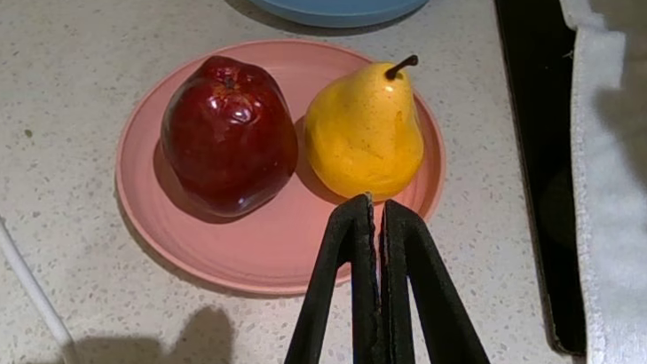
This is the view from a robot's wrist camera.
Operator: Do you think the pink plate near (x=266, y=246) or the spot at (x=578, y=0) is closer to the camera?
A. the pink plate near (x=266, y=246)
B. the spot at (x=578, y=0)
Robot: A
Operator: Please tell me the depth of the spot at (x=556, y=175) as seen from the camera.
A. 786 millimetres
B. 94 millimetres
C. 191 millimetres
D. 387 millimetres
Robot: D
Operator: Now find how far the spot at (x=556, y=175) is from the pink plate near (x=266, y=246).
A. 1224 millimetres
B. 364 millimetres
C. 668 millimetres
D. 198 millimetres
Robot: D
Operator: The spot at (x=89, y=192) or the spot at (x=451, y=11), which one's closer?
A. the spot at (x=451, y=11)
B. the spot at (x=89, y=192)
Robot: B
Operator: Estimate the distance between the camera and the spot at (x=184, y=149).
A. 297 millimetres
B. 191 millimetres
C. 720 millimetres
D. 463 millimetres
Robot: A
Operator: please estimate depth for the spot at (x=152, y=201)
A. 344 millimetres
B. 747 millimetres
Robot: A
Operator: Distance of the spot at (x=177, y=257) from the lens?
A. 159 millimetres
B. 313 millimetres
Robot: B
